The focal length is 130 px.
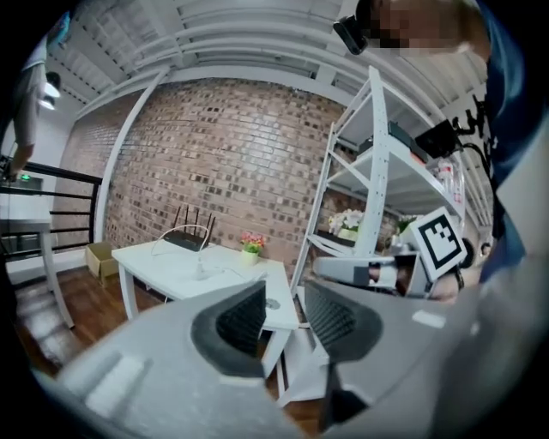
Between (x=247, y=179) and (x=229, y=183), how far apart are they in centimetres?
13.7

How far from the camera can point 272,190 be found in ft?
3.01

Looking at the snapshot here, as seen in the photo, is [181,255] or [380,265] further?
[181,255]

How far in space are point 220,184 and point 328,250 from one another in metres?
0.84

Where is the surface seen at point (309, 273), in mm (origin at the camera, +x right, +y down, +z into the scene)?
(239, 423, 932)

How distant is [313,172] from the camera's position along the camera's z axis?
3.055 feet

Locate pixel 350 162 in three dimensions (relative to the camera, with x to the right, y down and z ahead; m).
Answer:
(0.606, -0.467, 0.952)

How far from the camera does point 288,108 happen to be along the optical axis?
0.91 m

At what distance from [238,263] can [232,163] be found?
2.336ft

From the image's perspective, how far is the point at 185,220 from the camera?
2.643ft

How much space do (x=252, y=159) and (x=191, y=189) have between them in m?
0.53

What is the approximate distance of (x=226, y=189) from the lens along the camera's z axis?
35.36 inches

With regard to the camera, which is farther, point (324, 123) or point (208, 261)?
point (324, 123)

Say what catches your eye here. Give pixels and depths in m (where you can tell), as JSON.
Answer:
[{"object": "white shelf", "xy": [377, 171], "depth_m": 0.326}, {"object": "table", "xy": [153, 262]}]

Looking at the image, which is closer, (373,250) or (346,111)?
(373,250)

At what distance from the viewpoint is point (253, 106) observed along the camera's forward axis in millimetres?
894

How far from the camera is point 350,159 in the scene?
37.43 inches

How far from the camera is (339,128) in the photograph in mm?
832
